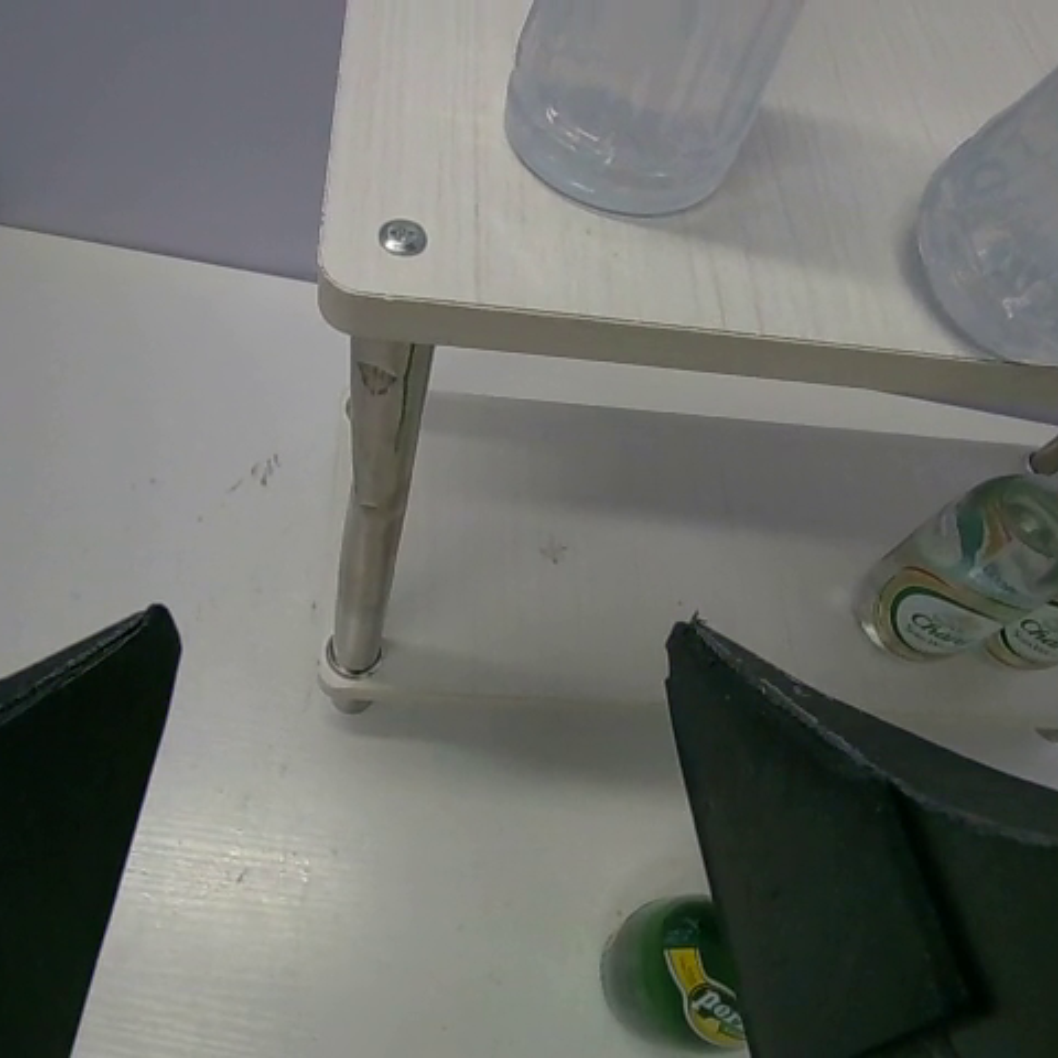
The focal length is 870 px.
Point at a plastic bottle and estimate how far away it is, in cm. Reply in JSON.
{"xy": [635, 93], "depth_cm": 20.6}
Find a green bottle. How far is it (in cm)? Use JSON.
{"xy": [668, 975], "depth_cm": 36.8}
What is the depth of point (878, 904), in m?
0.07
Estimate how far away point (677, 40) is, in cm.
19.4
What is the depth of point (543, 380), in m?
0.62
